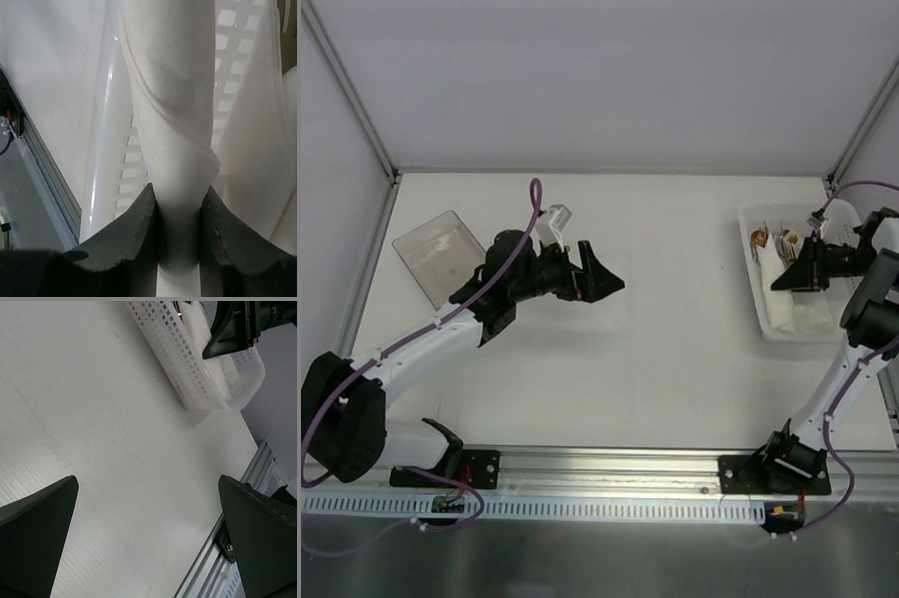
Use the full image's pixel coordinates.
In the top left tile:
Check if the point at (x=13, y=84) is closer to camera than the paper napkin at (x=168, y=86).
no
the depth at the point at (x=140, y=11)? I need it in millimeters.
approx. 91 millimeters
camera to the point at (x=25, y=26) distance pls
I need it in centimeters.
approx. 61.2 centimeters
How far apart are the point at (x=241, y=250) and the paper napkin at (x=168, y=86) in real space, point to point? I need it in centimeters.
approx. 4.9 centimeters
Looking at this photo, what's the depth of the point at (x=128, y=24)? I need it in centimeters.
approx. 9.6 centimeters
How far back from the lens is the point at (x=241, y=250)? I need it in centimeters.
approx. 7.7 centimeters
